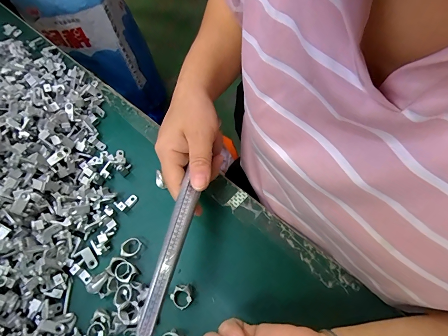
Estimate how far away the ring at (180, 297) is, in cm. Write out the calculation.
Edge pixels: (181, 284), (181, 310)
True size: about 2.6 cm
Size in the image = 310 - 284 = 26 px
Focal length: about 300 px
Distance from the camera = focal length * true size / size in the image = 300 * 2.6 / 26 = 30.0 cm
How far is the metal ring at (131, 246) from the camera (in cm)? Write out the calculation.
Edge pixels: (120, 247), (141, 247)
True size: about 2.3 cm
Size in the image = 141 - 120 = 21 px
Distance from the camera = focal length * true size / size in the image = 300 * 2.3 / 21 = 32.9 cm
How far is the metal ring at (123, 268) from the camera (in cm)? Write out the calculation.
Edge pixels: (110, 261), (133, 277)
True size: about 3.0 cm
Size in the image = sqrt((133 - 110)^2 + (277 - 261)^2) = 28 px
Distance from the camera = focal length * true size / size in the image = 300 * 3.0 / 28 = 32.1 cm
